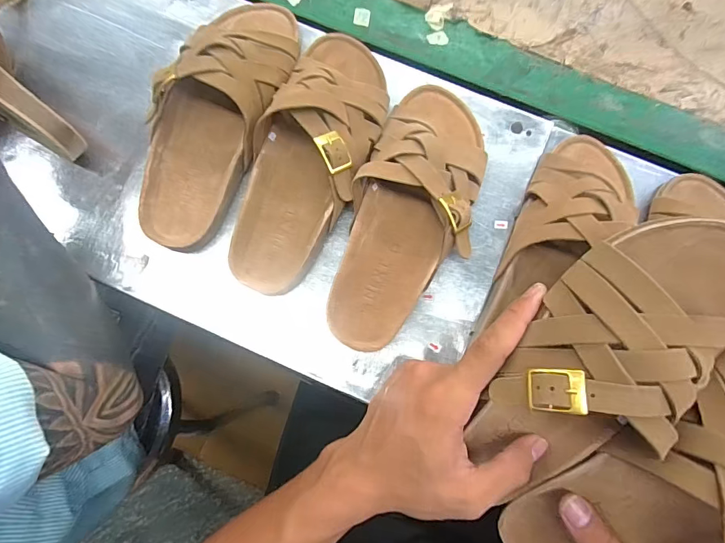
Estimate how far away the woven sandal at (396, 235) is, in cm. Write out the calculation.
Edges: (433, 84), (374, 351)
Actual size ≈ 22.9 cm
Apparent size = √((433 − 374)² + (351 − 84)²) = 273 px
Focal length ≈ 410 px
Depth = focal length × actual size ÷ apparent size = 410 × 22.9 ÷ 273 = 34.4 cm
